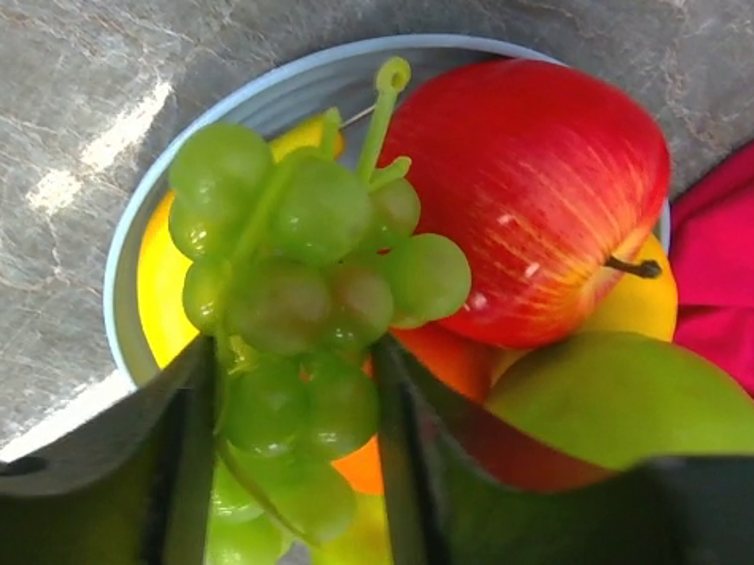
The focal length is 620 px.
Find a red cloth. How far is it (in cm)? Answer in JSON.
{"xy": [753, 238], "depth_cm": 23.0}
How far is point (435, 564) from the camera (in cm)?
7.7
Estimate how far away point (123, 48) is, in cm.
18.8
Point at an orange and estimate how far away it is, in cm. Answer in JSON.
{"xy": [443, 357], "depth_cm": 18.6}
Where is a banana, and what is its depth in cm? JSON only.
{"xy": [157, 286], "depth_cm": 19.1}
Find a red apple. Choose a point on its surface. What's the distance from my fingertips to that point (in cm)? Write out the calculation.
Where the fingertips would meet: pixel (296, 342), depth: about 14.9 cm
Red apple: pixel (530, 215), depth: about 13.9 cm
Forward = object depth - fingertip depth = 13.9 - 14.9 = -1.0 cm
Right of the fingertips: about 5.3 cm
Down from the fingertips: about -3.0 cm
Straight-line distance = sqrt(forward^2 + right^2 + down^2) = sqrt((-1.0)^2 + 5.3^2 + (-3.0)^2) = 6.2 cm
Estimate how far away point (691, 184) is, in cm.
23.8
